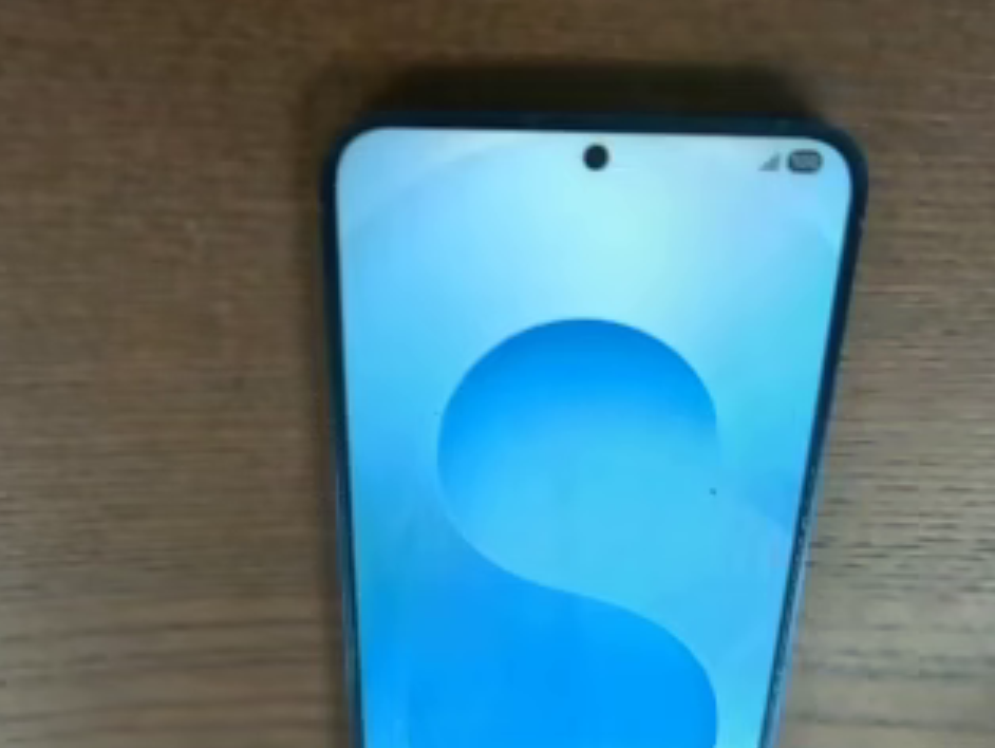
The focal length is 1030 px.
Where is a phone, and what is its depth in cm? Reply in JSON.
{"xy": [594, 264], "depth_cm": 14.7}
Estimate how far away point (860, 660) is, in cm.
18.9
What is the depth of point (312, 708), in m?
0.191
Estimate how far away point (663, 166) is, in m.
0.140
